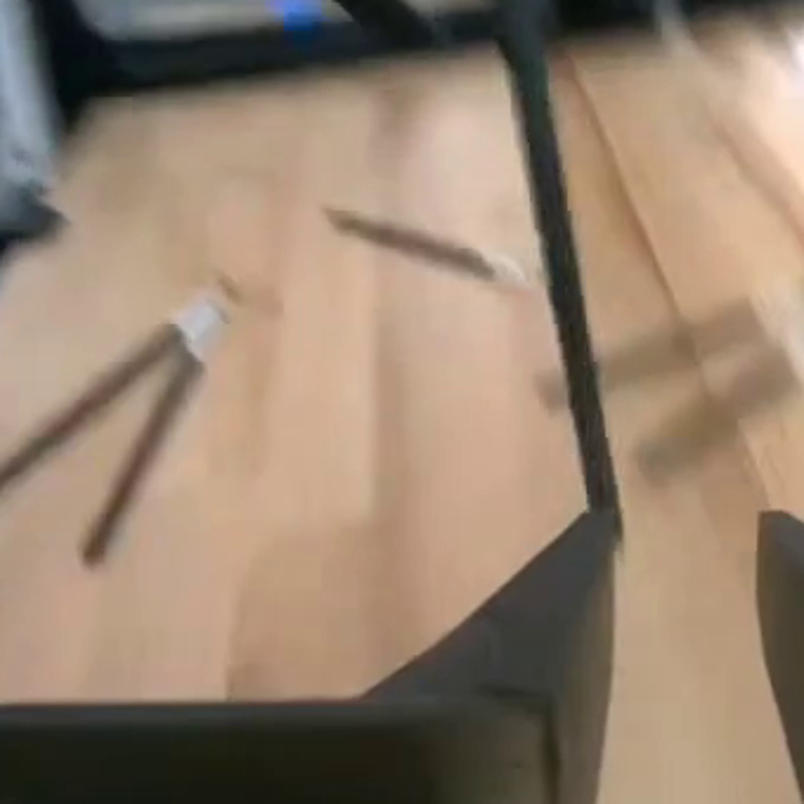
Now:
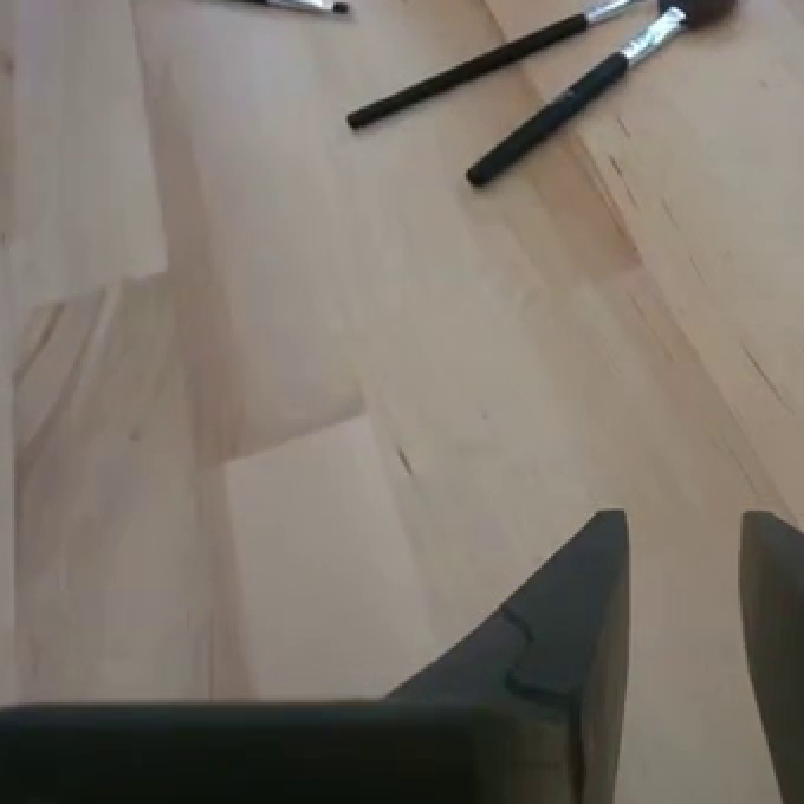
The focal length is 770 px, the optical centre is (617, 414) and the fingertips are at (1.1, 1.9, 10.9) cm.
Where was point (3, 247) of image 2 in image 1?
[253, 477]
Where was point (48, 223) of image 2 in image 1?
[286, 461]
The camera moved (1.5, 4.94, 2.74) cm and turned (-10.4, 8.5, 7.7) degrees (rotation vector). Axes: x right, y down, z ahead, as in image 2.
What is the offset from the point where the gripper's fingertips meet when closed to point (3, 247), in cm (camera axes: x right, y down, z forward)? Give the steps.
Same point in image 1: (253, 477)
Lens distortion: small
Corrected for the turn = (253, 477) rotated by (10.4, -8.5, -7.7) degrees = (107, 397)
Disparity in y = 397 - 247 = 150 px
Pixels from centre = 397 - 414 = -17 px
Depth = (focal length × move down - pixels from centre × move ahead) / disparity = (770 × 4.94 - (-17) × 2.74) / 150 = (3803.8 - (-46.58)) / 150 = 3850.38 / 150 = 25.7 cm
Right of the camera ≈ -20.8 cm
Down from the camera ≈ -5.7 cm
Offset = (right, down, depth) - fingertips = (-20.8, -5.7, 25.7) - (1.1, 1.9, 10.9) = (-21.9, -7.6, 14.8) cm
Between the fingers? no
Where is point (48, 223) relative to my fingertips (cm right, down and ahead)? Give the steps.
Same point in image 1: (286, 461)
Lens distortion: small
Corrected for the turn = (286, 461) rotated by (10.4, -8.5, -7.7) degrees = (141, 375)
Disparity in y = 375 - 223 = 152 px
Pixels from centre = 375 - 414 = -39 px
Depth = (focal length × move down - pixels from centre × move ahead) / disparity = (770 × 4.94 - (-39) × 2.74) / 152 = (3803.8 - (-106.86)) / 152 = 3910.66 / 152 = 25.7 cm
Right of the camera ≈ -19.2 cm
Down from the camera ≈ -6.5 cm
Offset = (right, down, depth) - fingertips = (-19.2, -6.5, 25.7) - (1.1, 1.9, 10.9) = (-20.3, -8.4, 14.8) cm
Between the fingers? no
